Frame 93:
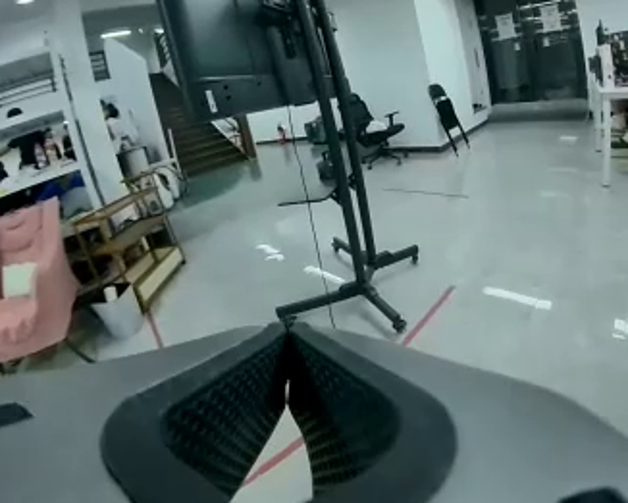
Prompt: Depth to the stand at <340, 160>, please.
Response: 1.14 metres

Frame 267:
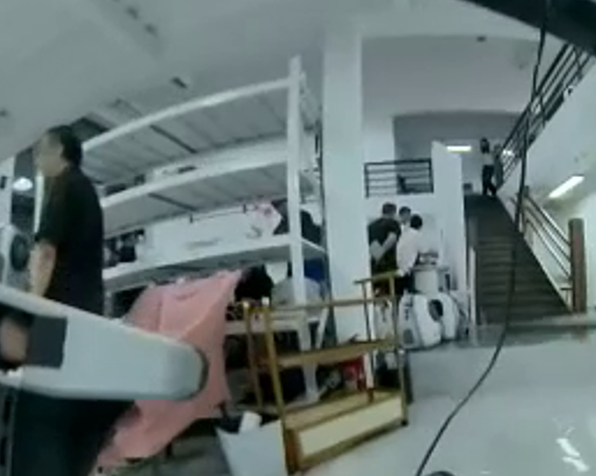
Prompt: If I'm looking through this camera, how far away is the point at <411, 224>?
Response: 4.82 metres

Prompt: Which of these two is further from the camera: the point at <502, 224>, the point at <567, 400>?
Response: The point at <502, 224>

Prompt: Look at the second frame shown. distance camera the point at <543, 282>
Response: 3.97 metres

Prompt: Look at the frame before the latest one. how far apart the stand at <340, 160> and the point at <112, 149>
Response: 2.04 metres

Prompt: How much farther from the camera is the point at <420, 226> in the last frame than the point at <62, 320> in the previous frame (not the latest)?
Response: 3.59 metres

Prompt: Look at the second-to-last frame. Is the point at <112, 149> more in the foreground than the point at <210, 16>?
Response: No

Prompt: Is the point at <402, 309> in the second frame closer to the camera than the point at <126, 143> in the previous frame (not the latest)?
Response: Yes

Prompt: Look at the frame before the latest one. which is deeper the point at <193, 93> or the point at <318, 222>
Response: The point at <318, 222>

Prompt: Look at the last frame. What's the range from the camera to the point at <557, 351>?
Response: 1.80 metres

